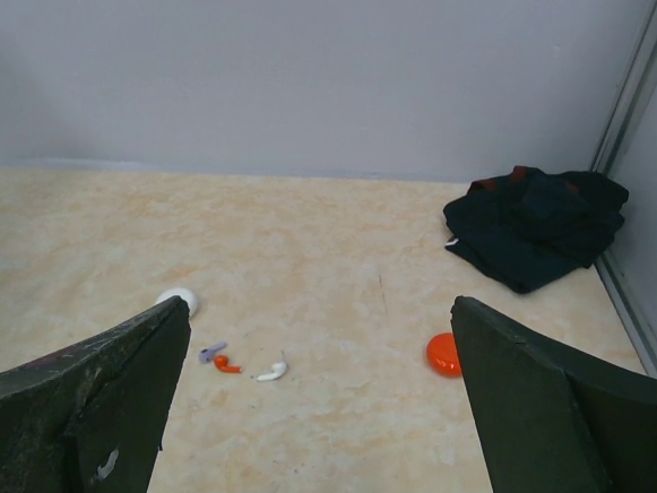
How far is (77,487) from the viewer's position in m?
0.083

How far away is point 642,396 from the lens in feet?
0.217

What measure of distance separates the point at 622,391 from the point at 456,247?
1.758 feet

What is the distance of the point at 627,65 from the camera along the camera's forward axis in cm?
58.6

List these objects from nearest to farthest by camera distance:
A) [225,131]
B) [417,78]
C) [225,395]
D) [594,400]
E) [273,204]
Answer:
[594,400] < [225,395] < [417,78] < [273,204] < [225,131]

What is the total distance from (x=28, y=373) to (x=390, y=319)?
1.476 feet

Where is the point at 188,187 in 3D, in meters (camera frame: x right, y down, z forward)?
(-0.237, -0.100, 0.751)

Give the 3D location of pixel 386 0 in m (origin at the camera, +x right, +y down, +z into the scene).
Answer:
(0.077, -0.328, 0.584)

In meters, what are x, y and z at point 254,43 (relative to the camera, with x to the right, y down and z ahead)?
(-0.107, -0.297, 0.646)

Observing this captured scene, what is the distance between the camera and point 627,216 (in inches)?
23.25

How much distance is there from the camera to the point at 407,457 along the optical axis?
38.9 cm

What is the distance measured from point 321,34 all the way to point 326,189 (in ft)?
0.761

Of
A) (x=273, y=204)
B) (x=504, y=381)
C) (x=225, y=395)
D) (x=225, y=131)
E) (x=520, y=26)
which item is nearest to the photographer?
(x=504, y=381)

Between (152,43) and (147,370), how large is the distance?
2.247 feet

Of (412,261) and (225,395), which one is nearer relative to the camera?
(225,395)

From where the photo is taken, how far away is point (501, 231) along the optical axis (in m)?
0.571

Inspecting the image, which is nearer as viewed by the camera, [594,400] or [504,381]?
[594,400]

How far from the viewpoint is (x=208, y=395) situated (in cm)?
44.5

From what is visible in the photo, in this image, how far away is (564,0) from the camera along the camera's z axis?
55.2 centimetres

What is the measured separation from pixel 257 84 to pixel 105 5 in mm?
241

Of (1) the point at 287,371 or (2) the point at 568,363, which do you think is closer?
(2) the point at 568,363

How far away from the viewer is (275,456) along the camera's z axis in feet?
1.296

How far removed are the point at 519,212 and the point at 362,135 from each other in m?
0.278
